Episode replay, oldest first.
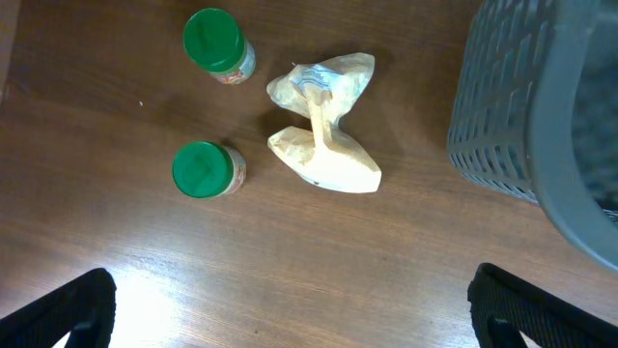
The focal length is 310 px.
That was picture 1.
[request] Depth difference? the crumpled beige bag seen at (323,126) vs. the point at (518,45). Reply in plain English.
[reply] The gap is 14.9 centimeters.
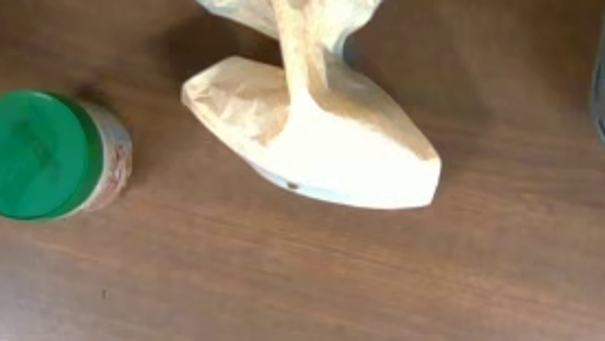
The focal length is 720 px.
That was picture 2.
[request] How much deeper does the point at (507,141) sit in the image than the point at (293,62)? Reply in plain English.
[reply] The gap is 7.0 centimeters.
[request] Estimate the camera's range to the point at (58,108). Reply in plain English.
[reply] Its depth is about 34.9 centimeters.
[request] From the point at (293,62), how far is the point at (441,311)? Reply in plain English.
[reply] That's roughly 17.6 centimeters.
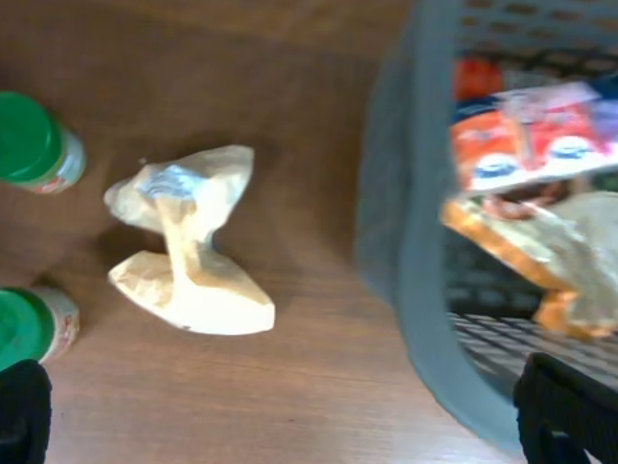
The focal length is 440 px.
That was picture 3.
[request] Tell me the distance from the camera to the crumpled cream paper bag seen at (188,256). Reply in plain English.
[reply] It's roughly 35.7 centimeters from the lens.
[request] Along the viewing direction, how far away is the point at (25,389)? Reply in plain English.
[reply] The camera is 9.0 centimeters from the point at (25,389).
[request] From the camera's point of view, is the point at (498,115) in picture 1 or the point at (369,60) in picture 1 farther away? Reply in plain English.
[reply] Probably the point at (369,60) in picture 1.
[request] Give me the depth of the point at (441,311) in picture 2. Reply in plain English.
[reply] 42.2 centimeters.
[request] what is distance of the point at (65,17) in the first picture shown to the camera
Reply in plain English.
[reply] It's about 46.1 centimeters away.
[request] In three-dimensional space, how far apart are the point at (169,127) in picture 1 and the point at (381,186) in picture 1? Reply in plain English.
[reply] Somewhere around 30.8 centimeters.
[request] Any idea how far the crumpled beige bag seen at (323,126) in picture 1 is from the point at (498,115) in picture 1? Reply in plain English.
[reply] Somewhere around 17.9 centimeters.
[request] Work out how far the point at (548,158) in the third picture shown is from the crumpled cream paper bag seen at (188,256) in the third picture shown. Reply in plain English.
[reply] Best guess: 29.0 centimeters.
